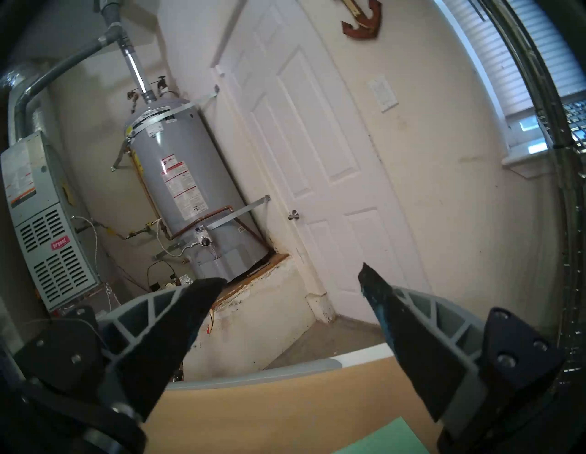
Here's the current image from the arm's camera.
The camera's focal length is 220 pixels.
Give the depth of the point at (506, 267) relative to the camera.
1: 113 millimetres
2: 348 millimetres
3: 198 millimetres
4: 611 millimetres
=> 4
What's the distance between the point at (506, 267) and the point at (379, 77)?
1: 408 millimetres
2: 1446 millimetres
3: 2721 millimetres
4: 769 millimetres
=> 4
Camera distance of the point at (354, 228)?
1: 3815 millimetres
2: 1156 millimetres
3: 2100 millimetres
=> 2
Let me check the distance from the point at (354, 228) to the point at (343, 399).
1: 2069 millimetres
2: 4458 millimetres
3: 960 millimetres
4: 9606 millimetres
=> 3
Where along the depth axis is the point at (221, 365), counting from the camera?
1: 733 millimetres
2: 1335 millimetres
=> 2
